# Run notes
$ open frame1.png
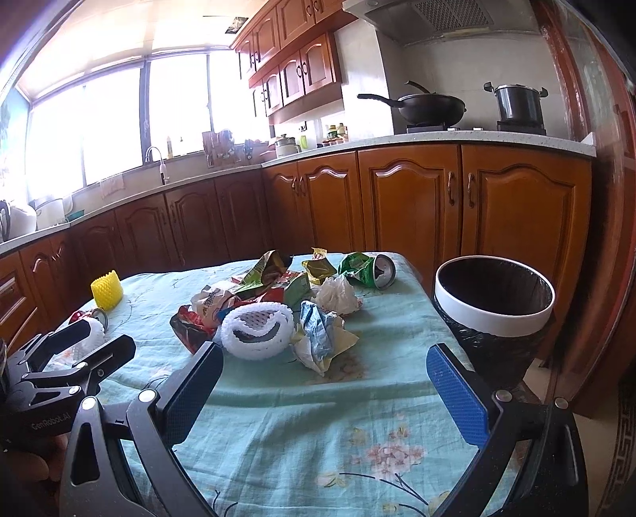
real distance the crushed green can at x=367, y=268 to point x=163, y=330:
0.341 m
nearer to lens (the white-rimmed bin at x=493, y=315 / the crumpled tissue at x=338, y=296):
The white-rimmed bin
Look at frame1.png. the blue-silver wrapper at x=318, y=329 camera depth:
0.229 m
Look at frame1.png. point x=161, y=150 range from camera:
1.555 m
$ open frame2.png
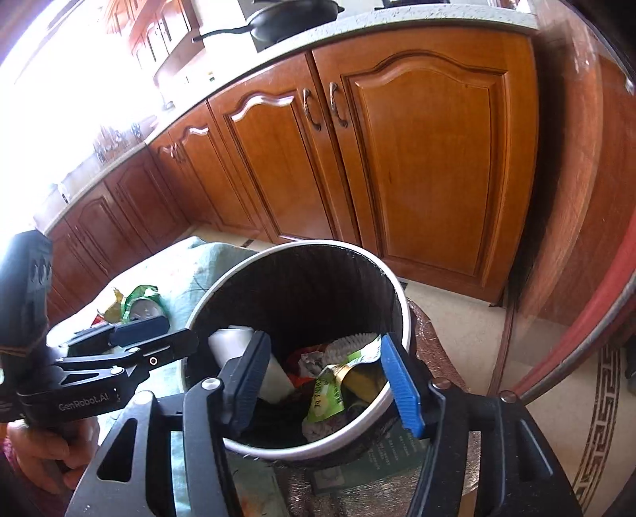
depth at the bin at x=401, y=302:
0.170 m
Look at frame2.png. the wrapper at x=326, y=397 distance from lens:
0.208 m
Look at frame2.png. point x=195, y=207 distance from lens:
1.280 m
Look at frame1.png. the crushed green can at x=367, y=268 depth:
0.363 m
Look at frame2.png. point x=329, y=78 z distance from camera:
0.419 m
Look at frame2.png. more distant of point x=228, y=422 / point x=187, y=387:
Point x=187, y=387
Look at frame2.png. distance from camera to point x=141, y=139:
1.285 m
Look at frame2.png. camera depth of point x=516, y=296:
0.586 m
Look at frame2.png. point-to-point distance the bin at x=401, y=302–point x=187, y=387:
0.184 m
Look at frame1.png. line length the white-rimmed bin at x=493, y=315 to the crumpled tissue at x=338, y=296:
0.195 m
